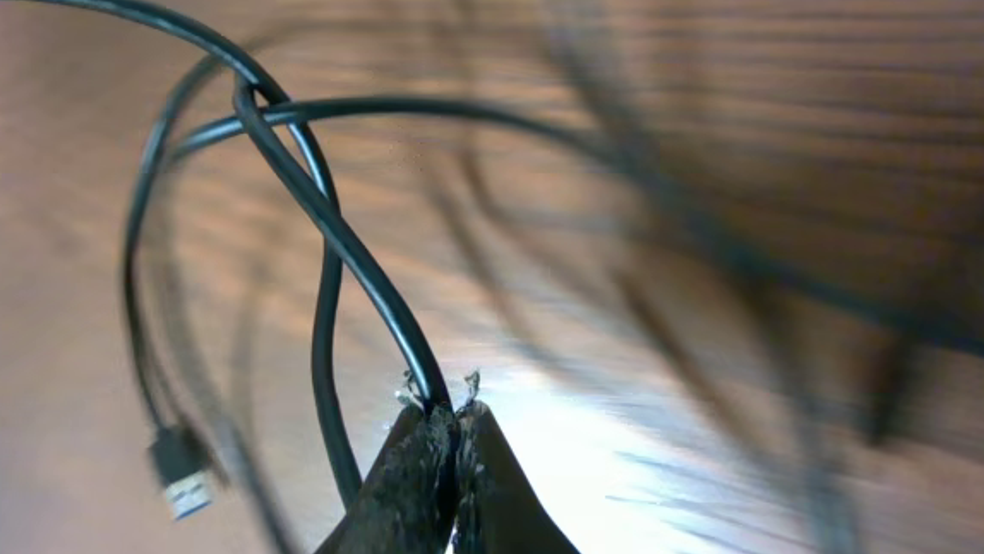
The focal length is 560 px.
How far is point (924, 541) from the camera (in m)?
0.114
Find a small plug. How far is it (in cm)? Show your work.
Pixel: (179, 458)
Edge pixels: (168, 429), (198, 509)
Span in pixels = √((198 - 168)² + (509 - 429)²) = 85 px
Actual span ≈ 3.3 cm
Distance from the camera = focal length × actual span / span in pixels = 560 × 3.3 / 85 = 21.7 cm
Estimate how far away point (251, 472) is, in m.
0.202
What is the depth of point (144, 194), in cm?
23.3
